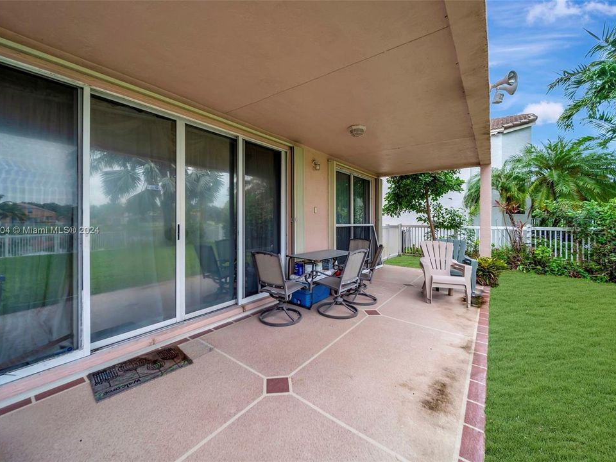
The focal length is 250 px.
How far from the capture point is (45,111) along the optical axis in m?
2.05

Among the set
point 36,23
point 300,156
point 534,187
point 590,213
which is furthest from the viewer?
point 534,187

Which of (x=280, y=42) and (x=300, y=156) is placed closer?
(x=280, y=42)

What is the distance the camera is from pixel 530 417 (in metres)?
1.63

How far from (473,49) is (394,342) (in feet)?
8.86

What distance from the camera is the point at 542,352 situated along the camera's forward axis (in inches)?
95.4

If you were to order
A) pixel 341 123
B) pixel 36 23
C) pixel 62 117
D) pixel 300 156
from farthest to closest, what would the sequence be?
pixel 300 156
pixel 341 123
pixel 62 117
pixel 36 23

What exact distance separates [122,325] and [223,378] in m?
1.28

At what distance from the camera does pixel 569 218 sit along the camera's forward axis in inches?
224

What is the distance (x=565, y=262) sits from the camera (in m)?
5.56

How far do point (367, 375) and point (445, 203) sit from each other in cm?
1086

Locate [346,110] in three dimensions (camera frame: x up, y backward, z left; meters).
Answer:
(1.47, -3.01, -0.47)

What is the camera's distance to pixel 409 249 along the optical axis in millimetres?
9035

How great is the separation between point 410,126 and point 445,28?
183cm

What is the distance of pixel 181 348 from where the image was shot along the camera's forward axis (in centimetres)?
251

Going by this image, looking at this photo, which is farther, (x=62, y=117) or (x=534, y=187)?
(x=534, y=187)

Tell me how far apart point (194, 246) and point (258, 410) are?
195cm

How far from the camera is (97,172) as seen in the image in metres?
2.30

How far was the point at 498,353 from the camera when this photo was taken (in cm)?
245

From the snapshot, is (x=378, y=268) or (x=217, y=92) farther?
(x=378, y=268)

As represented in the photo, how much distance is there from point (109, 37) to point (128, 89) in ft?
2.29

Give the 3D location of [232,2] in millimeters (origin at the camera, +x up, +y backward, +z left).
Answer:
(1394, -1510, 460)

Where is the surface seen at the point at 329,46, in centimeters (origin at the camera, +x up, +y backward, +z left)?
(141, -189, -16)
